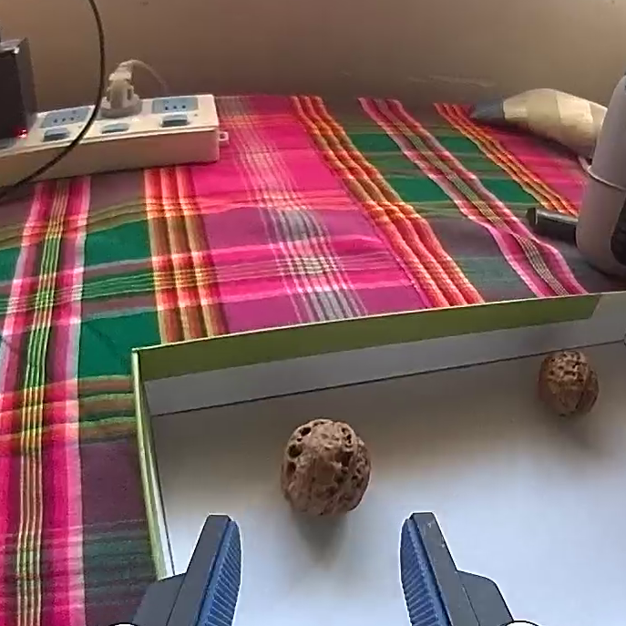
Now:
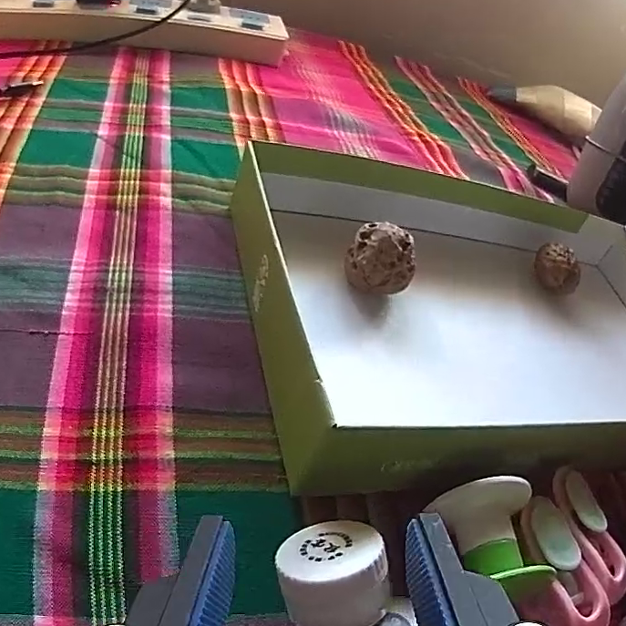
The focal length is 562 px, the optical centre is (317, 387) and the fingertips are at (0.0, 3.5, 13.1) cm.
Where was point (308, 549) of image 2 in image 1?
out of view
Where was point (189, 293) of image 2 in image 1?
[101, 568]
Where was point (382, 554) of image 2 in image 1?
out of view
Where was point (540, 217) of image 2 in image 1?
[540, 316]
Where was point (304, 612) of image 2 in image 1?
out of view
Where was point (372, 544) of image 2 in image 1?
out of view
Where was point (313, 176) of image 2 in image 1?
[230, 364]
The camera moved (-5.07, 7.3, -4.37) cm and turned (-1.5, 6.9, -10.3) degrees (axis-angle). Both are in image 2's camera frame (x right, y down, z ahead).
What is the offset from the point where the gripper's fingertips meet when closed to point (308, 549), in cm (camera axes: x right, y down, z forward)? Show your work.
In image 1: out of view, so can't triangulate
Estimated depth ≈ 13.0 cm
Right of the camera = (x − centre x) × depth ÷ focal length = (308 − 317) × 13.0 ÷ 562 = -0.2 cm
Down from the camera = (y − centre y) × depth ÷ focal length = (549 − 387) × 13.0 ÷ 562 = 3.7 cm
Offset = (right, down, depth) − fingertips = (-0.2, 3.7, 13.0) − (0.0, 3.5, 13.1) = (-0.2, 0.2, -0.1) cm
Would closing now pinch that exact spot? yes
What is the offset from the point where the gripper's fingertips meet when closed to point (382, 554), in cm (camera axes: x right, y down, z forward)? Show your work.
In image 1: out of view, so can't triangulate
Estimated depth ≈ 12.7 cm
Right of the camera = (x − centre x) × depth ÷ focal length = (382 − 317) × 12.7 ÷ 562 = 1.5 cm
Down from the camera = (y − centre y) × depth ÷ focal length = (554 − 387) × 12.7 ÷ 562 = 3.8 cm
Offset = (right, down, depth) − fingertips = (1.5, 3.8, 12.7) − (0.0, 3.5, 13.1) = (1.5, 0.3, -0.4) cm
Would closing now pinch that exact spot? yes
